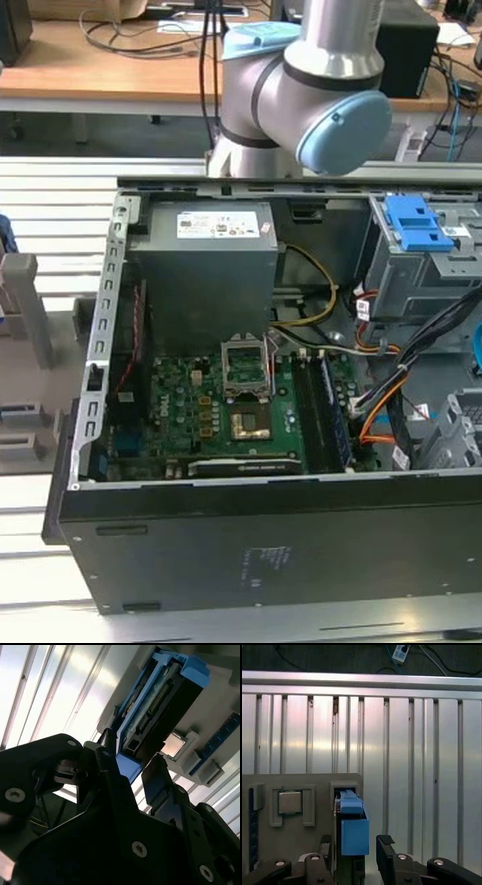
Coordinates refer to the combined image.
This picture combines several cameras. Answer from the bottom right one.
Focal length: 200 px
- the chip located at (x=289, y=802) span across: 3.3 centimeters.
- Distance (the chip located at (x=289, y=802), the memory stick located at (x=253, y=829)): 6.2 centimeters.
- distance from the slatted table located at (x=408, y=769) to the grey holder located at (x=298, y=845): 20.6 centimeters.
